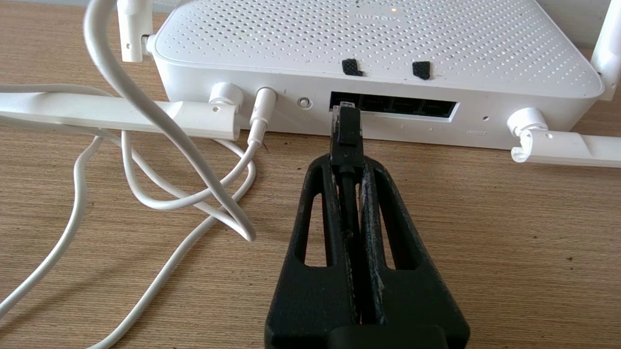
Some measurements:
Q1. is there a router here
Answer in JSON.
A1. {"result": true}

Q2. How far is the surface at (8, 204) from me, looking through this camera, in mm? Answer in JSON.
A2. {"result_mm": 139}

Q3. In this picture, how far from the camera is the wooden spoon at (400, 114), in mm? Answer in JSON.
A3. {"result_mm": null}

